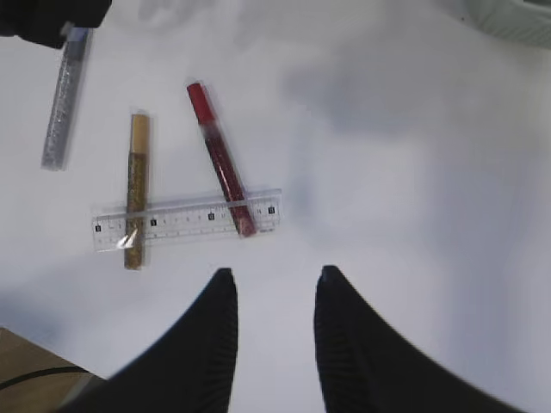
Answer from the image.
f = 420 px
Q: Need depth of the red pen at (x=222, y=163) from the camera. (Unit: centimetres) Use a full sentence.
A: The distance from the camera to the red pen at (x=222, y=163) is 33.9 cm.
Q: how much further does the gripper need to advance to be level with the pen holder at (x=515, y=21)
(Unit: centimetres) Use a full sentence.
A: Counting only the direction the gripper points, the pen holder at (x=515, y=21) is ahead of the jaw tips by 16.4 cm.
Q: To get the tool pointing straight at the pen holder at (x=515, y=21), which way do I go and by how much in centimetres? Use a full sentence.
A: To aim the arm at the pen holder at (x=515, y=21), jog it 14.5 cm right and 6.0 cm up.
Q: Looking at the image, how far left or right of the fingertips is the red pen at (x=222, y=163) in centimetres? Use a full sentence.
A: Laterally, the red pen at (x=222, y=163) lies away from the gripper tips by 3.7 cm left.
